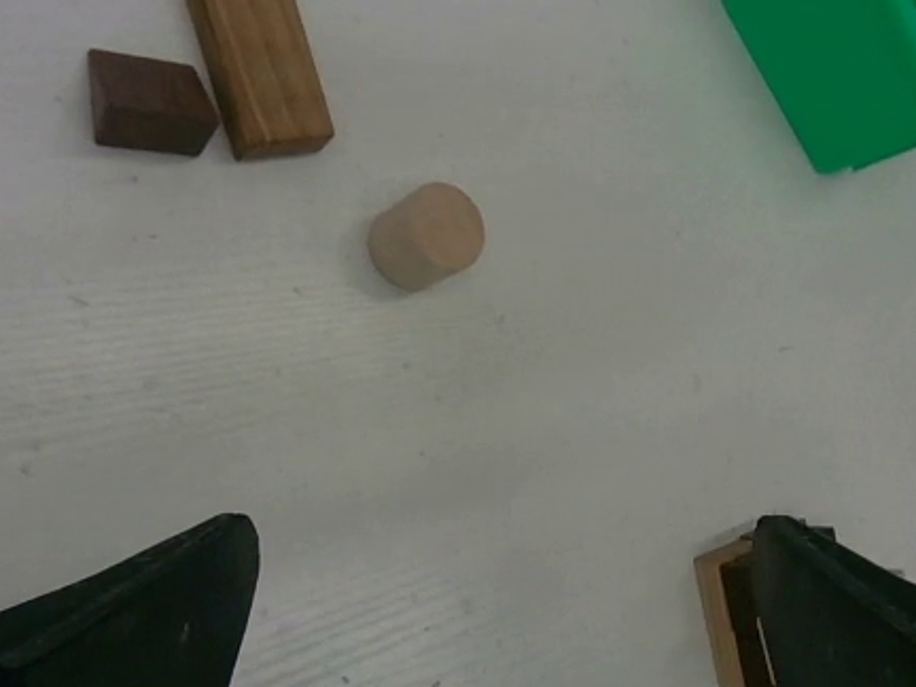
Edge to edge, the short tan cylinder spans 39 millimeters.
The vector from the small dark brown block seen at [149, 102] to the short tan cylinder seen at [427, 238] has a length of 86 millimeters.
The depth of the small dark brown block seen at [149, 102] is 230 millimeters.
